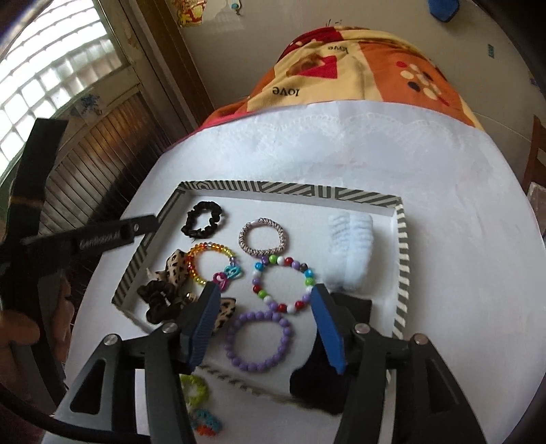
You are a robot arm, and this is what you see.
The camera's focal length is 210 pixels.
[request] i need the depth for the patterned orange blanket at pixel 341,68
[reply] approximately 30.3 cm
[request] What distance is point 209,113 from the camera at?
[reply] approximately 68.7 cm
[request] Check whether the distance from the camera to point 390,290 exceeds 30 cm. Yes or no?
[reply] no
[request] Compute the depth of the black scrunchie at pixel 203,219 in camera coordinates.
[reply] approximately 30.7 cm
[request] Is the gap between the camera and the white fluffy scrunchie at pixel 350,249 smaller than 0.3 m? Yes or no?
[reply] yes
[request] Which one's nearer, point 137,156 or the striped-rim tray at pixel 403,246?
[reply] the striped-rim tray at pixel 403,246
